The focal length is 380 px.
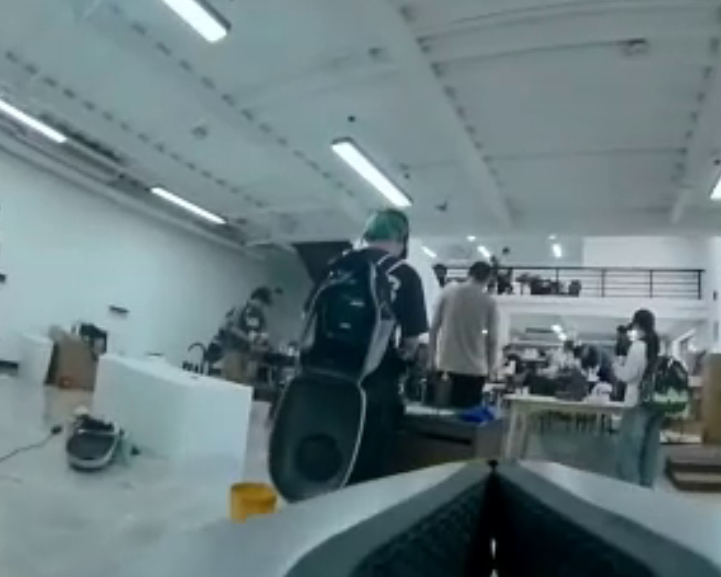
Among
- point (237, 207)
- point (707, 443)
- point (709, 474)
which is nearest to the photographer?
point (709, 474)

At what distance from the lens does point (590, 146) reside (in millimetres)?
2676

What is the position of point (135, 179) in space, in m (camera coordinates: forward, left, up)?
(5.273, 3.190, 1.454)

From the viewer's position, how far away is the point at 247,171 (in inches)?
184.39

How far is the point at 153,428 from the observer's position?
2.864 metres

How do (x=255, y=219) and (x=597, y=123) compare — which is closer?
(x=597, y=123)

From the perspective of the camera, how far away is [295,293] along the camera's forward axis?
553.2 centimetres

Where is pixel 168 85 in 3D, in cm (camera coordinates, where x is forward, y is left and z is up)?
(303.0, 167.5, 163.1)

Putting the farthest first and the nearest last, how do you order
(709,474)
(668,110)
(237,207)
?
(237,207), (709,474), (668,110)

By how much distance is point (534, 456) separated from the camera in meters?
3.659

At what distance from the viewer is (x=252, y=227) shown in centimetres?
560.1

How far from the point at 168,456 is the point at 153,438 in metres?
0.207

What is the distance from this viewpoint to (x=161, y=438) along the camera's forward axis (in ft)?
9.209

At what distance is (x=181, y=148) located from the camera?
438.9cm

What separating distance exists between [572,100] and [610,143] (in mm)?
653

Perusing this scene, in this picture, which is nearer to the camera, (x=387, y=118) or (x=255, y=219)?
(x=387, y=118)

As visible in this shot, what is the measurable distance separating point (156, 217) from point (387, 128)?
3935 mm

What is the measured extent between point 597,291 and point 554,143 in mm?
2445

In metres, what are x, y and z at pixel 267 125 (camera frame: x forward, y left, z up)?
(3.607, 0.926, 1.511)

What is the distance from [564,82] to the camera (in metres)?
2.109

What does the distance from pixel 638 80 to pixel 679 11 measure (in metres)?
0.602

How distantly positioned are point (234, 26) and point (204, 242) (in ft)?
13.177

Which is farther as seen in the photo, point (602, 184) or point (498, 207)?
point (498, 207)
